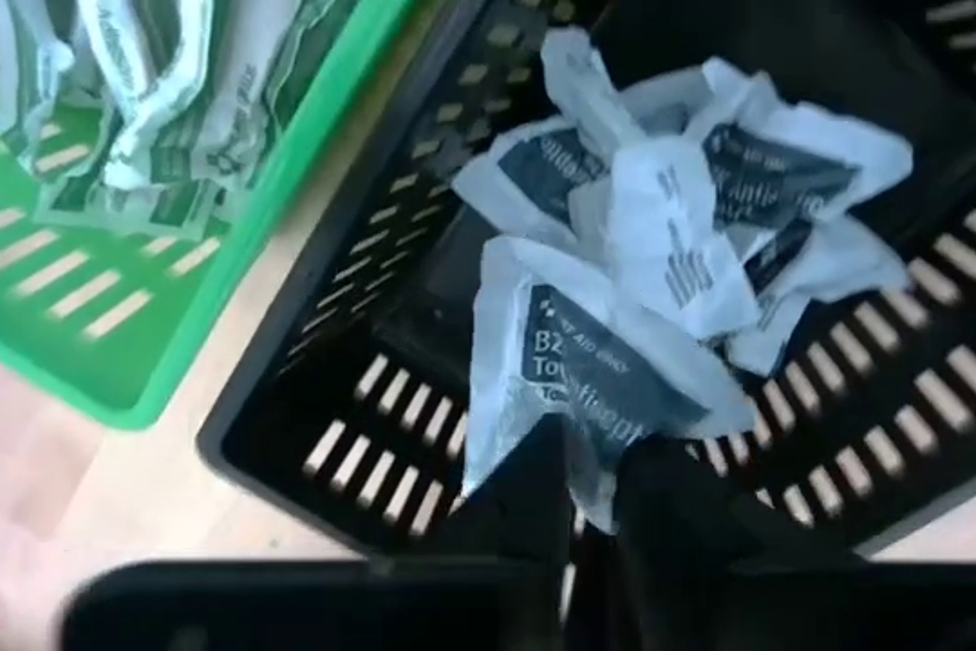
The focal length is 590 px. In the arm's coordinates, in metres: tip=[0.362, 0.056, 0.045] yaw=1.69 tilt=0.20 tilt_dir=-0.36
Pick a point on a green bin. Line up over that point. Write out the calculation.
Green bin: pixel (85, 304)
Spot straight below the gripper: (587, 321)
Error right in the picture ≈ -0.098 m
Error up in the picture ≈ 0.019 m
Picture right, in the arm's axes = (cos(yaw), sin(yaw)) = (cos(1.69), sin(1.69)) = (-0.119, 0.993)
Picture up, in the arm's axes = (-sin(yaw), cos(yaw)) = (-0.993, -0.119)
Move = error right * picture right + error up * picture up = -0.098 * (-0.119, 0.993) + 0.019 * (-0.993, -0.119) = (-0.007, -0.100) m
Goal = tip + move = (0.362, 0.056) + (-0.007, -0.100) = (0.355, -0.044) m
Length of the move = sqrt((-0.007)^2 + (-0.100)^2) = 0.100 m
Lined up before moving (within 0.02 m)? 0.100 >= 0.02, so no
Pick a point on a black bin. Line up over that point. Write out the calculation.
Black bin: pixel (933, 386)
Spot straight below the gripper: (587, 321)
Error right in the picture ≈ 0.065 m
Error up in the picture ≈ 0.007 m, after correcting for the viewing angle (in raw pixels, the point is below the landing spot)
Picture right, in the arm's axes = (cos(yaw), sin(yaw)) = (cos(1.69), sin(1.69)) = (-0.119, 0.993)
Picture up, in the arm's axes = (-sin(yaw), cos(yaw)) = (-0.993, -0.119)
Move = error right * picture right + error up * picture up = 0.065 * (-0.119, 0.993) + 0.007 * (-0.993, -0.119) = (-0.015, 0.064) m
Goal = tip + move = (0.362, 0.056) + (-0.015, 0.064) = (0.347, 0.120) m
Length of the move = sqrt((-0.015)^2 + 0.064^2) = 0.066 m
Lined up before moving (within 0.02 m)? 0.066 >= 0.02, so no
